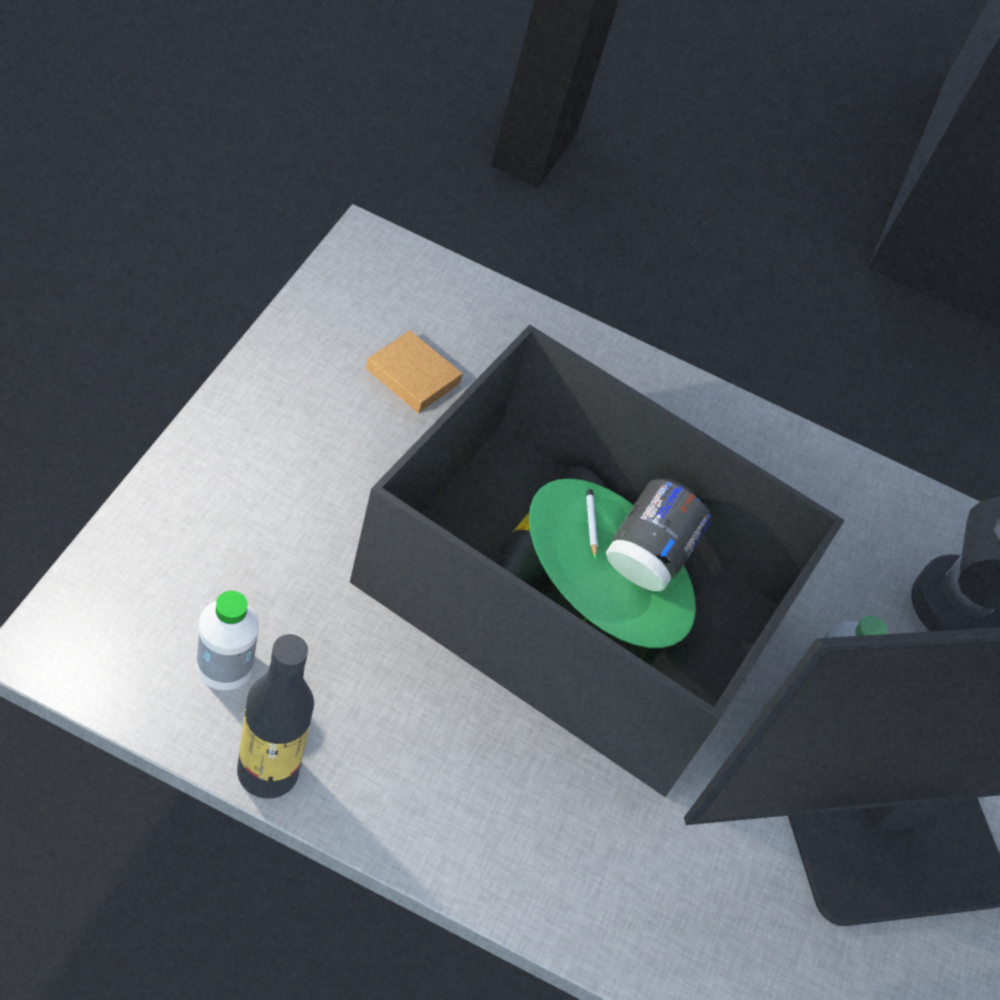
Camera distance of the monitor at pixel (x=885, y=753)?
Options: 128 centimetres | 68 centimetres | 37 centimetres
Answer: 128 centimetres
Distance from camera: which is greater, the box at pixel (x=413, y=371) or the bottle at pixel (x=276, y=722)?
Options: the bottle | the box
Answer: the box
Is the separation between the spot at pixel (x=443, y=725) and the camera under 200 centimetres?
Options: Yes | No
Answer: Yes
How far does the spot at pixel (x=502, y=4) lie from the point of view of this shot?
Options: 833 centimetres | 351 centimetres | 541 centimetres | 1283 centimetres
Answer: 351 centimetres
Which of the spot at pixel (x=547, y=303) and the spot at pixel (x=739, y=797) is at the front, depth-wise?
Options: the spot at pixel (x=739, y=797) | the spot at pixel (x=547, y=303)
Answer: the spot at pixel (x=739, y=797)
